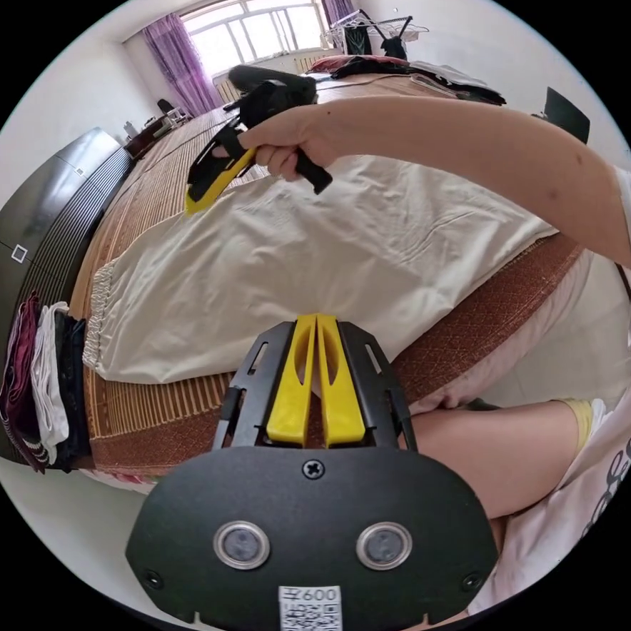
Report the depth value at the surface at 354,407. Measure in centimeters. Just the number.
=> 7
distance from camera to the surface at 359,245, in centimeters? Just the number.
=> 25
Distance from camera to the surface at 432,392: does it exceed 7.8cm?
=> yep
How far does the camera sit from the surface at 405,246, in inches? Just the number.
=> 9
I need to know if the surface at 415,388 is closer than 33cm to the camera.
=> yep
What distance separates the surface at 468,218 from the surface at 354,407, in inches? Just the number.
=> 13
